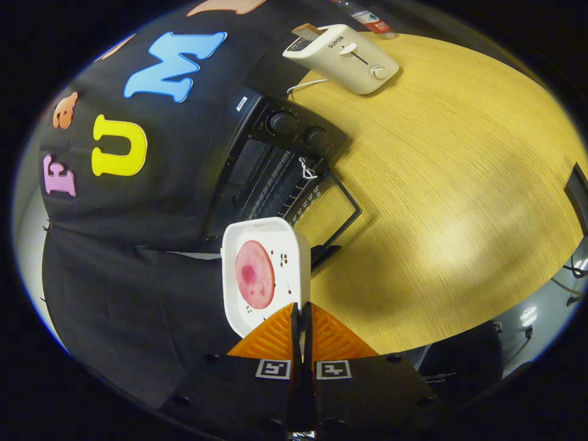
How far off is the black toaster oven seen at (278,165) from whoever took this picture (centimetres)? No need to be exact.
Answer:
about 36 centimetres
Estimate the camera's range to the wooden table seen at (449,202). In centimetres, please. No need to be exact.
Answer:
about 18 centimetres
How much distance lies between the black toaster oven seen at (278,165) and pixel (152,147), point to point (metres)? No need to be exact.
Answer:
about 0.61 metres
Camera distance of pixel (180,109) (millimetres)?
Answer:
about 500 millimetres
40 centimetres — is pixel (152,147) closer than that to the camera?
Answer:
no
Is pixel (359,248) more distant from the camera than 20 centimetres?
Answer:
yes
